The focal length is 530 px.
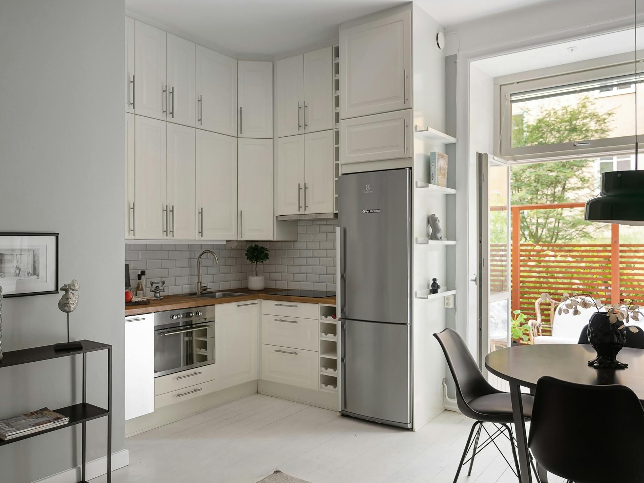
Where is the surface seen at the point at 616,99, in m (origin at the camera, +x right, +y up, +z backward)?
(2.24, 1.08, -4.13)

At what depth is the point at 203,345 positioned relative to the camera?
4184 mm

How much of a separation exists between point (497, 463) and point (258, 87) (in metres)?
3.53

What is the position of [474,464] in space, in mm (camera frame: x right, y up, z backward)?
(916, -1346, -3249)

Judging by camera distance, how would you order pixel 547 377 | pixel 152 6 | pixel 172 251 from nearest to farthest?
pixel 547 377 → pixel 152 6 → pixel 172 251

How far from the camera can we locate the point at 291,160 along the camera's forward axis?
4702mm

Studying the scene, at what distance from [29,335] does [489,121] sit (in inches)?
148

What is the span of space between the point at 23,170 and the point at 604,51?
3993 millimetres

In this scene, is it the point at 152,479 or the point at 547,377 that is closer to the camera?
the point at 547,377

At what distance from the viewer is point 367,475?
3084 mm

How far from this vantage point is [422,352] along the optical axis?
396 cm

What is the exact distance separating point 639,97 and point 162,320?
3.88 meters

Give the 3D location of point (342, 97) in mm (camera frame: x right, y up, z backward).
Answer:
(155, 1126, -4158)

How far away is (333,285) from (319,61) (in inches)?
78.4

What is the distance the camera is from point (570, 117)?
4309 millimetres

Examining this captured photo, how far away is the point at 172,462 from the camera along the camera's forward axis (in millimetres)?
3219

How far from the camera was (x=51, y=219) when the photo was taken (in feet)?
9.18

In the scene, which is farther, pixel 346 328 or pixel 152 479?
pixel 346 328

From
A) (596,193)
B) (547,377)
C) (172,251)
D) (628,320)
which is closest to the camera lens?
(547,377)

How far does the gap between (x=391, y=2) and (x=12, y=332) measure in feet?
10.5

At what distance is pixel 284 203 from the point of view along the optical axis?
15.6 ft

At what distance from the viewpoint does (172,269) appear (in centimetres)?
462

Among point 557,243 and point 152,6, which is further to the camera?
point 557,243
